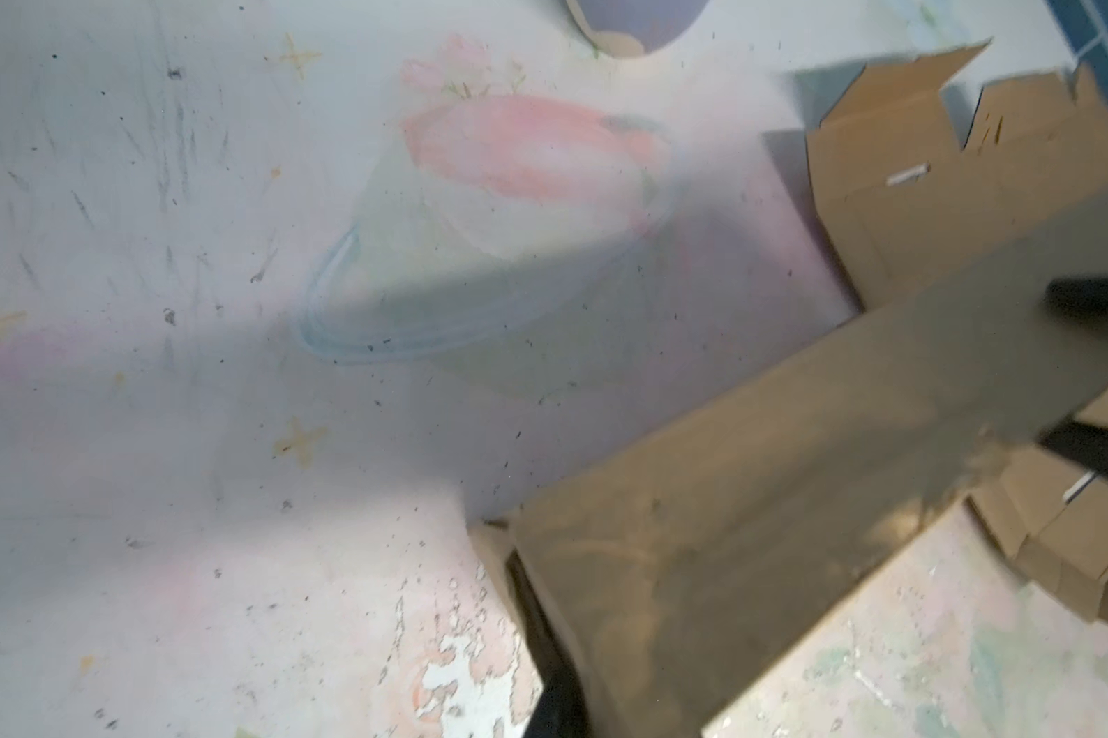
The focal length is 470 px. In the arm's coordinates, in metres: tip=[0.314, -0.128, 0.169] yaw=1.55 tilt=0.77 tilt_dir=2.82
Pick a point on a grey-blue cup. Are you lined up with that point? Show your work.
Grey-blue cup: at (636, 4)
Going straight down, the gripper lands at: (602, 692)
Offset right in the image ≈ 0.053 m
Offset up in the image ≈ 0.335 m
Image right, in the arm's axes = (cos(yaw), sin(yaw)) = (cos(1.55), sin(1.55)) = (0.021, 1.000)
Image up, in the arm's axes = (-sin(yaw), cos(yaw)) = (-1.000, 0.021)
Move = offset right × image right + offset up × image up = 0.053 × (0.021, 1.000) + 0.335 × (-1.000, 0.021) = (-0.334, 0.060) m
New position = tip + move = (0.314, -0.128) + (-0.334, 0.060) = (-0.020, -0.068) m
Length of the move = √((-0.334)² + 0.060²) = 0.339 m
Lined up (within 0.02 m)? 0.339 ≥ 0.02, so no
